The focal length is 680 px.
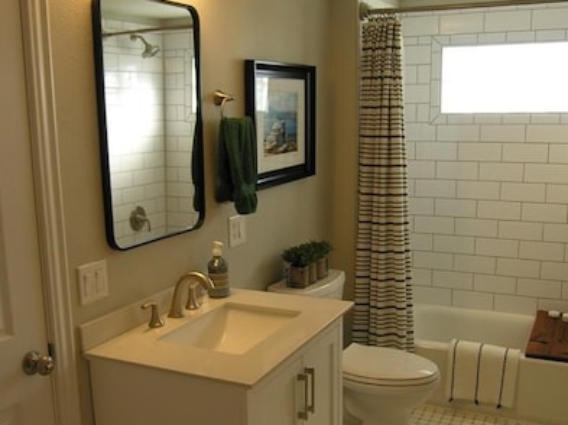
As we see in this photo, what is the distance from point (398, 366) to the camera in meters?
2.96

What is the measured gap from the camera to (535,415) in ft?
11.2

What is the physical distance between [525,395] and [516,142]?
58.8 inches

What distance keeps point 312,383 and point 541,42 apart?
275cm

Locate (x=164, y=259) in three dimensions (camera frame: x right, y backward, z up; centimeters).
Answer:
(-41, -232, -16)

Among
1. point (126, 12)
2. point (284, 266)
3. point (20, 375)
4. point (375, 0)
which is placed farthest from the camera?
point (375, 0)

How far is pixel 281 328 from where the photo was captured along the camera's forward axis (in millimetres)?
2172

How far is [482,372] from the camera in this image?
351 centimetres

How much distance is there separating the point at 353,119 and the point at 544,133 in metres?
1.21

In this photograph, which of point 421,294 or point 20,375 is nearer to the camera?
point 20,375

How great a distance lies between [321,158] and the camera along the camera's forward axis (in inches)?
140

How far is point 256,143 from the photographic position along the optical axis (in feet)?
9.39

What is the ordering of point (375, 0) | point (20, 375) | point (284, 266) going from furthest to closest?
point (375, 0)
point (284, 266)
point (20, 375)

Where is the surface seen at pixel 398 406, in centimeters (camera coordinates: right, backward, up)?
(49, -290, -84)

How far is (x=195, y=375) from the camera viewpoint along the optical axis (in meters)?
1.79

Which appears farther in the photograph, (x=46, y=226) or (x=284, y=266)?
(x=284, y=266)

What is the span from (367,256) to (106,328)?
187 centimetres

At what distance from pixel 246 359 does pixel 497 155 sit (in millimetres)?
2736

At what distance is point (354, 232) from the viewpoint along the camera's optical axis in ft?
12.1

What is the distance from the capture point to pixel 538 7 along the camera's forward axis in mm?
3950

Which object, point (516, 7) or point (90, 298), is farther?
point (516, 7)

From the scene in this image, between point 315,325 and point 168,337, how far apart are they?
0.47 m

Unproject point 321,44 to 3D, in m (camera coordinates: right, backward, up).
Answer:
(0.19, -3.51, 0.85)
